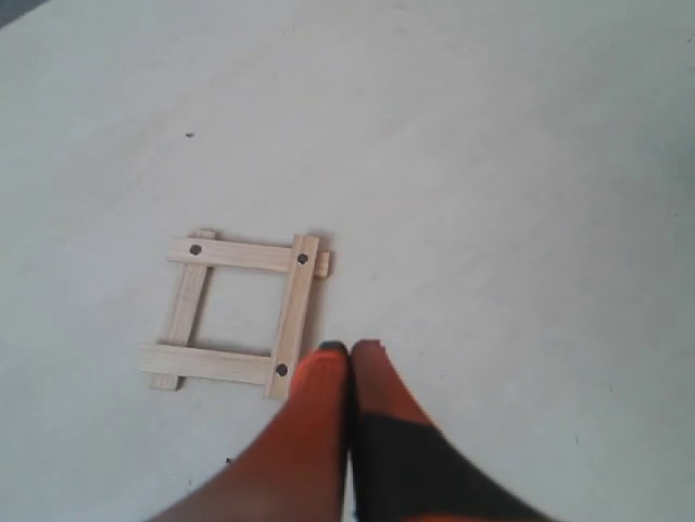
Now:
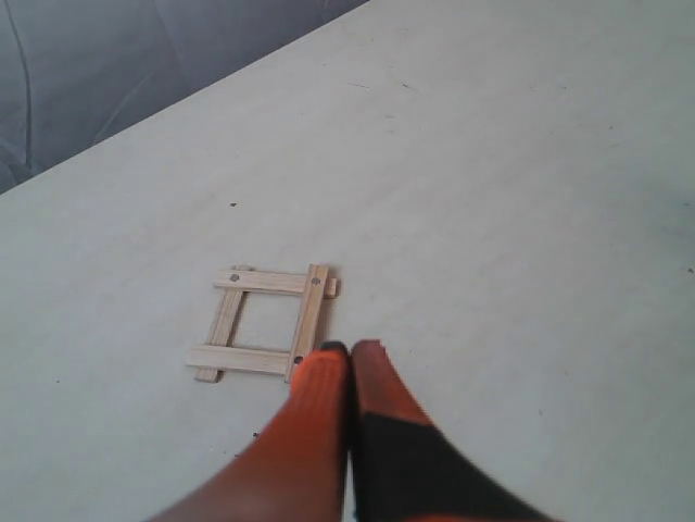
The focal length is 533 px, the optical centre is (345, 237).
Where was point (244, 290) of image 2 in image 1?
[209, 266]
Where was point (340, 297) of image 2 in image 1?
[333, 277]
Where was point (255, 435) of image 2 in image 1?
[230, 458]
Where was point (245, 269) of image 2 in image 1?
[210, 235]
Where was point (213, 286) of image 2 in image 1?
[167, 260]
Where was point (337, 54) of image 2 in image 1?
out of view
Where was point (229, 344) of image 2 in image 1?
[192, 340]
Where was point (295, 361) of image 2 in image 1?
[278, 370]
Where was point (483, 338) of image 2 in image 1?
[510, 338]
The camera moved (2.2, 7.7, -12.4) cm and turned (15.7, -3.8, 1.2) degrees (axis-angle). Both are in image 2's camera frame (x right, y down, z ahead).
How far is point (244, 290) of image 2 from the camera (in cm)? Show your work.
Same point in image 1: (209, 266)
Lens distortion: small
With the camera's turn undone = (209, 266) rotated by (-15.7, 3.8, -1.2) degrees = (242, 420)
Disparity in y = 420 − 290 = 130 px
Pixels from centre = 420 − 237 = 183 px
Depth = (focal length × move down − pixels from centre × move ahead) / disparity = (533 × 7.7 − 183 × (-12.4)) / 130 = (4104.1 − (-2269.2)) / 130 = 6373.3 / 130 = 49.0 cm
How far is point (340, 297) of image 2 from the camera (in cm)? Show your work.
Same point in image 1: (333, 277)
Lens distortion: small
With the camera's turn undone = (333, 277) rotated by (-15.7, 3.8, -1.2) degrees = (371, 431)
Disparity in y = 431 − 297 = 134 px
Pixels from centre = 431 − 237 = 194 px
Depth = (focal length × move down − pixels from centre × move ahead) / disparity = (533 × 7.7 − 194 × (-12.4)) / 134 = (4104.1 − (-2405.6)) / 134 = 6509.7 / 134 = 48.6 cm
